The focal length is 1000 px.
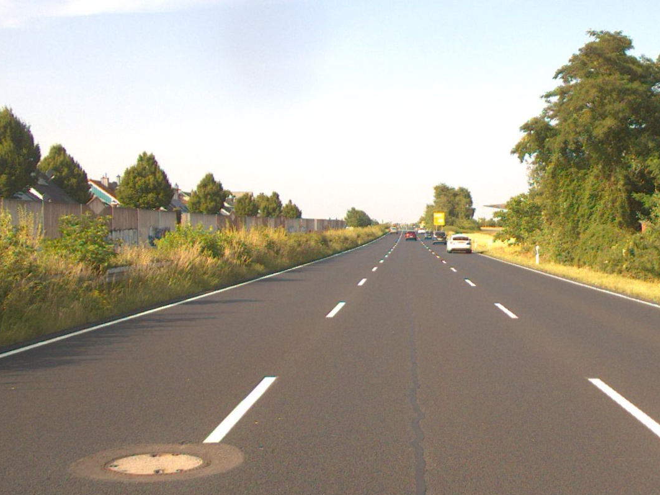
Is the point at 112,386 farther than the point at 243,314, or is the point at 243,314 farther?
the point at 243,314

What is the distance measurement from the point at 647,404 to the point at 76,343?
27.9 feet

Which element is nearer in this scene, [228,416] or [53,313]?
[228,416]

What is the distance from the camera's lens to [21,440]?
7.74 m

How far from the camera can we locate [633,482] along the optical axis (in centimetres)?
615

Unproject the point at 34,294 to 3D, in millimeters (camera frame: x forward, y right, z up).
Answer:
(17307, -4896, -754)

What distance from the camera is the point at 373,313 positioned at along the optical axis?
19.5 m

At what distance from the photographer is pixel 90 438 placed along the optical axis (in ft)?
25.5

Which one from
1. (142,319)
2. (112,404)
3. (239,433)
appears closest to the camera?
(239,433)

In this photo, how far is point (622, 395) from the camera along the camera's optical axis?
9558 millimetres

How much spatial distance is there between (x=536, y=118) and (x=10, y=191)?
110 feet

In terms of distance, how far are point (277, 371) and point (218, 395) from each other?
166cm

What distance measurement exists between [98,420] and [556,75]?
5064cm

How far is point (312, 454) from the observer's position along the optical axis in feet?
23.2

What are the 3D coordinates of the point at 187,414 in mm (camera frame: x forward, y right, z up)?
(8754, -1208, -1357)

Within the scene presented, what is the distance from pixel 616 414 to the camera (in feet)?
28.3

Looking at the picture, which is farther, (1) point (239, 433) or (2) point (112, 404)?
(2) point (112, 404)

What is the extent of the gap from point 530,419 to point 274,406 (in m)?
2.30

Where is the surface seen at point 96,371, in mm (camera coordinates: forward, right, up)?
(11530, -2589, -1315)

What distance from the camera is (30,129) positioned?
222ft

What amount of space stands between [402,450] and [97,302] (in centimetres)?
1272

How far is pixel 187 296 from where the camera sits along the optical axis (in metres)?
25.2

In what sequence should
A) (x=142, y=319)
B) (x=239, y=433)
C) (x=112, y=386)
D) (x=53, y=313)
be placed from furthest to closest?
(x=142, y=319) → (x=53, y=313) → (x=112, y=386) → (x=239, y=433)
